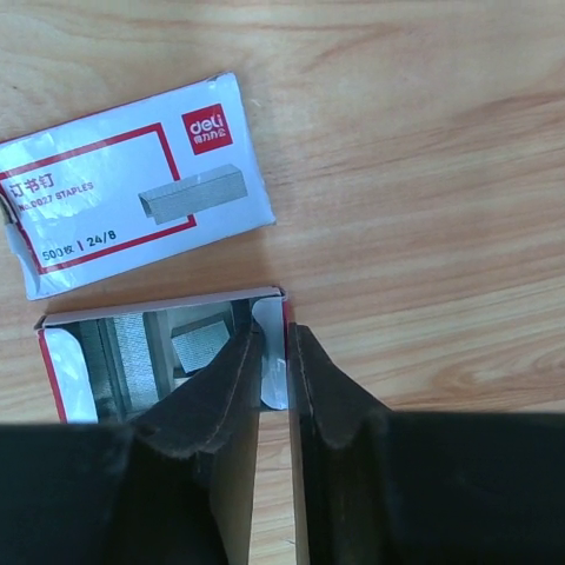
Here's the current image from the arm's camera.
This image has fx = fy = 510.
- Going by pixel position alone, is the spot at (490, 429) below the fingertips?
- Yes.
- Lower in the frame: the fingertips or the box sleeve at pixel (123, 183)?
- In the frame, the fingertips appear lower than the box sleeve at pixel (123, 183).
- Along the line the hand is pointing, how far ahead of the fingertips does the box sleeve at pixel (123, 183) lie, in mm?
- I'd say 15 mm.
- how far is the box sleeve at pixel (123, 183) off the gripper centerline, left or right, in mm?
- Best guess: 31 mm left.
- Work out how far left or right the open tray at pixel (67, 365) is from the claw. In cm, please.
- My estimate is 5.2 cm left.
